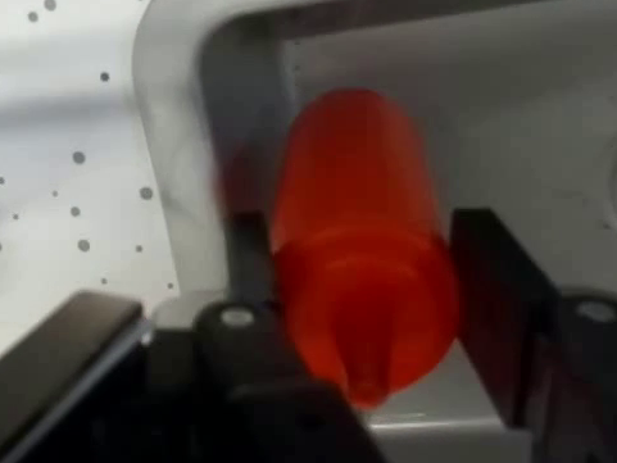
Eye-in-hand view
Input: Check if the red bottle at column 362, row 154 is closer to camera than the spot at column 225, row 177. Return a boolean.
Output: true
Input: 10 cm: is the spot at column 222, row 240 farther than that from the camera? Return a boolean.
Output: true
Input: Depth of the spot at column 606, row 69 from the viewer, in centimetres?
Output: 25.6 cm
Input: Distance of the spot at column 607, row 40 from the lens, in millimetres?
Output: 253 mm
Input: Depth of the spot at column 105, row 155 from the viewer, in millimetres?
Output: 214 mm
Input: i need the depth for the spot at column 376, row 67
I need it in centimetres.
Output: 26.4 cm
